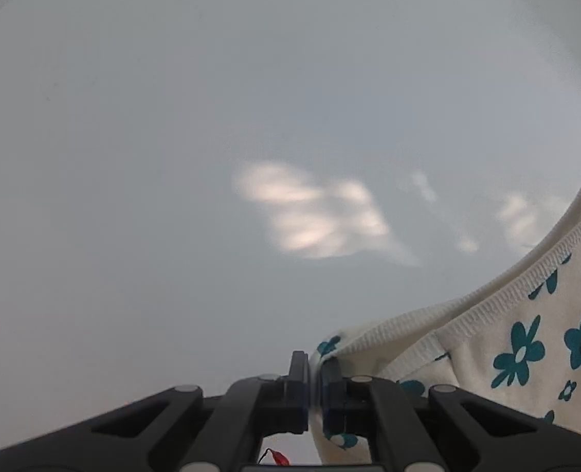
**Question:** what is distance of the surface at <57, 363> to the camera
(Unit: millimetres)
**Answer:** 578

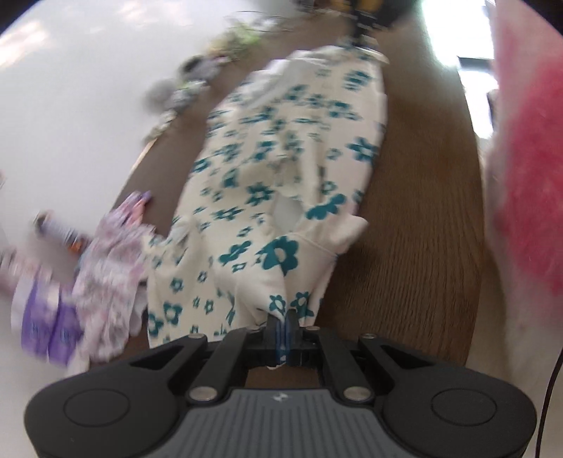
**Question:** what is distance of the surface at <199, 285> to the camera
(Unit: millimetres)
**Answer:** 256

